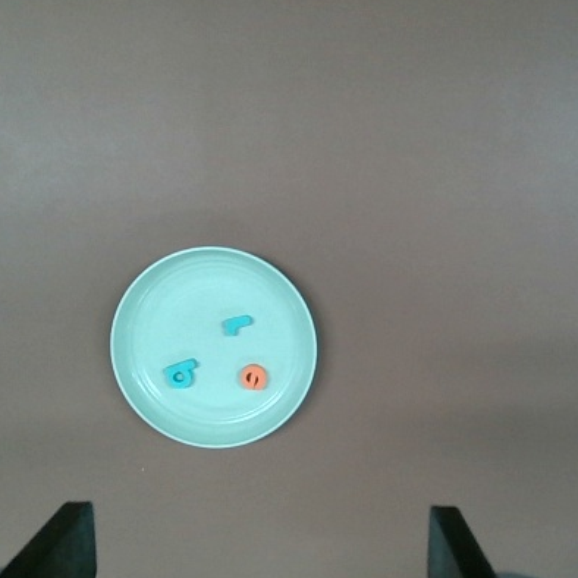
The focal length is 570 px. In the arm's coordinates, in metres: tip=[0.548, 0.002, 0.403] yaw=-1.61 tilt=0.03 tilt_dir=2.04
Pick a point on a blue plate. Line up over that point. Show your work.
Blue plate: pixel (210, 316)
Where the gripper would land: (299, 321)
Error right in the picture ≈ -0.088 m
Error up in the picture ≈ 0.005 m
Picture right, in the arm's axes = (cos(yaw), sin(yaw)) = (cos(-1.61), sin(-1.61)) = (-0.039, -0.999)
Picture up, in the arm's axes = (-sin(yaw), cos(yaw)) = (0.999, -0.039)
Move = error right × picture right + error up × picture up = -0.088 × (-0.039, -0.999) + 0.005 × (0.999, -0.039) = (0.008, 0.088) m
New position = tip + move = (0.548, 0.002) + (0.008, 0.088) = (0.556, 0.090) m
Length of the move = √(0.008² + 0.088²) = 0.088 m
Lined up before moving (within 0.02 m)? 0.088 ≥ 0.02, so no
